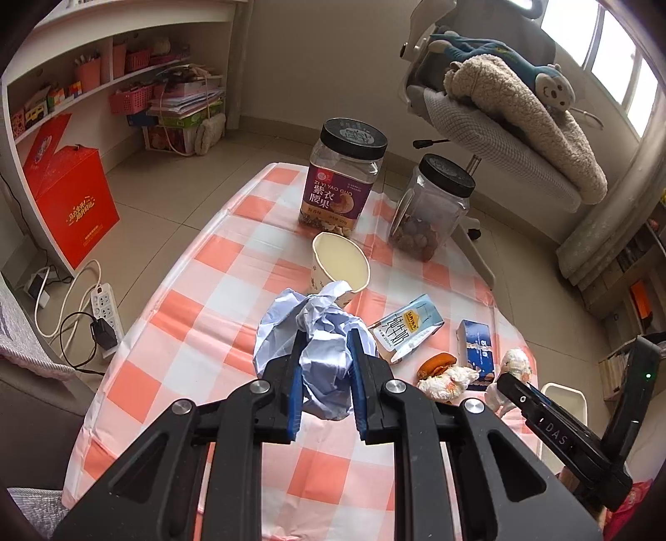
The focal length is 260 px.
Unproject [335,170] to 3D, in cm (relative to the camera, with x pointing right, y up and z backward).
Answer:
(1.1, 14.2, -32.8)

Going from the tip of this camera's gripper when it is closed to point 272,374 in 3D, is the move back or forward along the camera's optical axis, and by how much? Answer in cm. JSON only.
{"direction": "back", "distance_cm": 4.4}

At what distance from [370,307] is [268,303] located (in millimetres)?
137

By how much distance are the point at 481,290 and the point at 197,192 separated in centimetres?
93.1

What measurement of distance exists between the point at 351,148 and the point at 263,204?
0.201 meters

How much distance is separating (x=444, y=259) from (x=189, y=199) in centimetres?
82.9

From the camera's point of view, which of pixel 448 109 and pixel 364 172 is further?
pixel 448 109

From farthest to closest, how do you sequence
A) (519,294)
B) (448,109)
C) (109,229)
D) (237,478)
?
(519,294) > (109,229) > (448,109) > (237,478)

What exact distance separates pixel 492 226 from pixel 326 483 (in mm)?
1357

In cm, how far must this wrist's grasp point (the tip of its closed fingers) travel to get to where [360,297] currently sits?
22.9

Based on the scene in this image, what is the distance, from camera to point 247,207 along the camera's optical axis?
42.3cm

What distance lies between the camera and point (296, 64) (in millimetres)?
871

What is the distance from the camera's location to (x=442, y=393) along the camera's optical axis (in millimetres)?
257

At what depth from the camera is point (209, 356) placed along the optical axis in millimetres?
262

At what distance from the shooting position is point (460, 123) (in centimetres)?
34.8

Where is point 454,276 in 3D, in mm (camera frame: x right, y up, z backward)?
(230, -2, -425)

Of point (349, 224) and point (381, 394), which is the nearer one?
point (381, 394)

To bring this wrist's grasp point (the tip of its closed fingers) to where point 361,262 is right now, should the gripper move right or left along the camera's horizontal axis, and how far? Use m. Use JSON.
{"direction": "right", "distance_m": 0.038}

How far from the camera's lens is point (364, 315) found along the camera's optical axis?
0.339m

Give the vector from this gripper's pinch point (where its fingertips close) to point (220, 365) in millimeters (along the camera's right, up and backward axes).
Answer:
(-120, -67, -129)

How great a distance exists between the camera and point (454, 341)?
0.345 metres

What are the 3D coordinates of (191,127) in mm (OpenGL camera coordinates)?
(-591, 642, -865)

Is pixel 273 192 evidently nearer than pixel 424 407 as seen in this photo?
No

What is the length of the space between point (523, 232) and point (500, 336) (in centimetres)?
124.7

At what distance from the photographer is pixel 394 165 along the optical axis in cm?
117.9

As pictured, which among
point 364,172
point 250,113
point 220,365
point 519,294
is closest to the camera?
point 220,365

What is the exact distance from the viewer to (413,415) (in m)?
0.061
